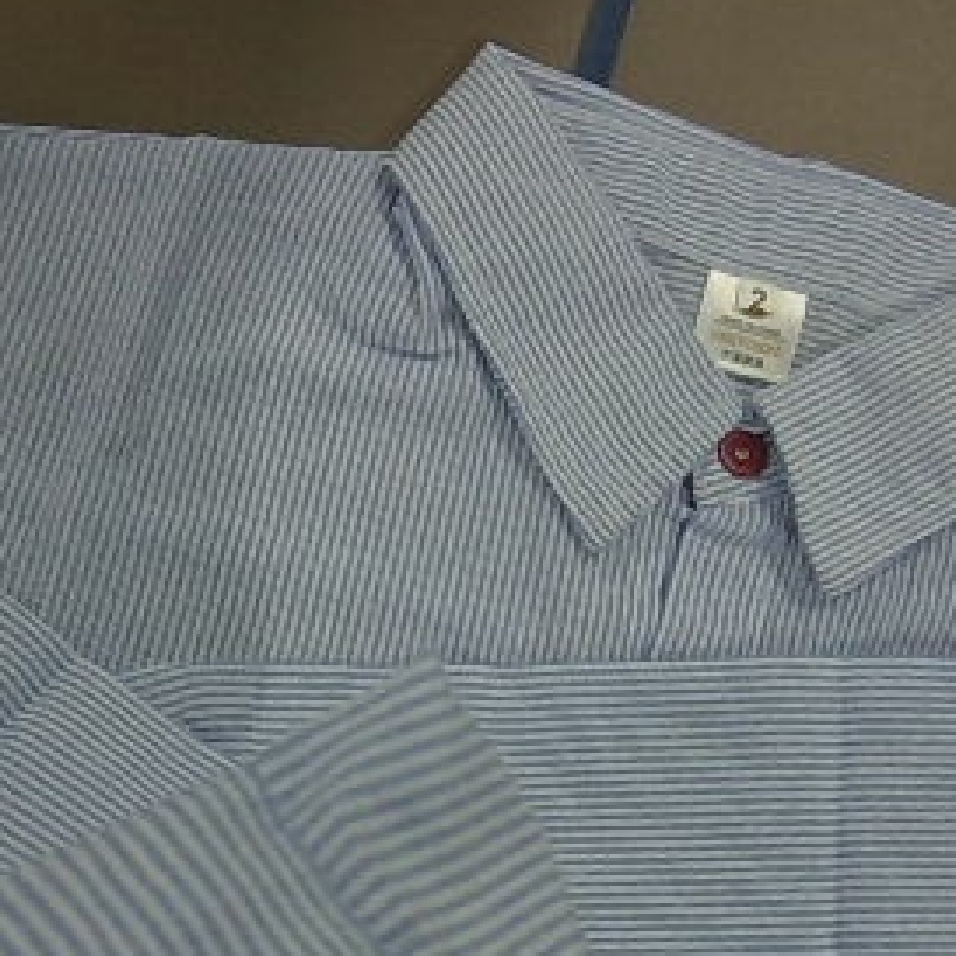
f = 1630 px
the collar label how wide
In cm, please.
about 2.4 centimeters
